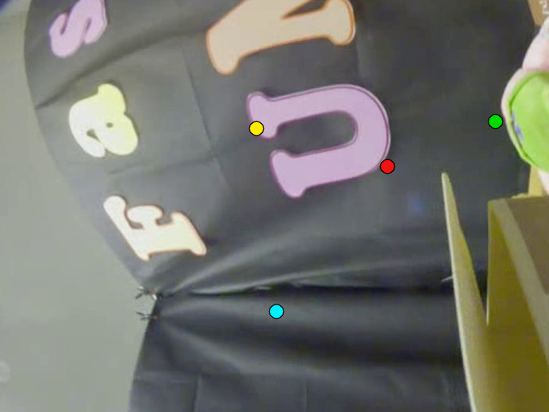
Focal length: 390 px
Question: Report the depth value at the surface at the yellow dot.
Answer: 37.9 inches

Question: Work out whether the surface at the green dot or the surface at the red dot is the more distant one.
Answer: The surface at the red dot

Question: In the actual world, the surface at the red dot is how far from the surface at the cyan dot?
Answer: 23.5 inches

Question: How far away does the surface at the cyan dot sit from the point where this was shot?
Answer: 46.3 inches

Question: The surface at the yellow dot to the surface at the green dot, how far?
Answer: 22.0 inches

